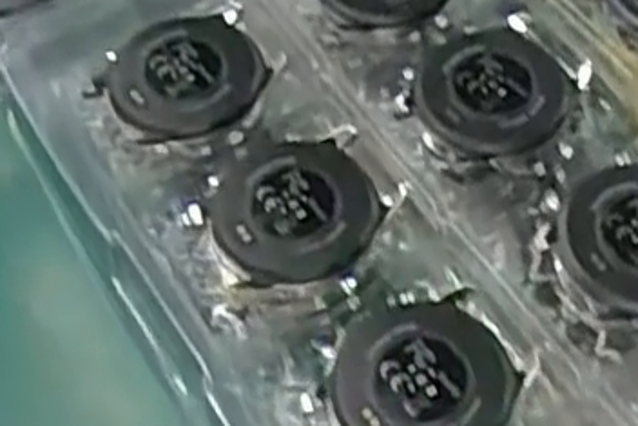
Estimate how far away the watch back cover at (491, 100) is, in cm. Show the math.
Edges: (412, 92), (569, 92)
True span: about 4.5 cm
Apparent span = 569 - 412 = 157 px
Focal length: about 1130 px
Distance = focal length * true span / apparent span = 1130 * 4.5 / 157 = 32.4 cm
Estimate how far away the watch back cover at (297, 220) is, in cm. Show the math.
Edges: (208, 211), (385, 211)
True span: about 4.7 cm
Apparent span = 385 - 208 = 177 px
Distance = focal length * true span / apparent span = 1130 * 4.7 / 177 = 30.0 cm
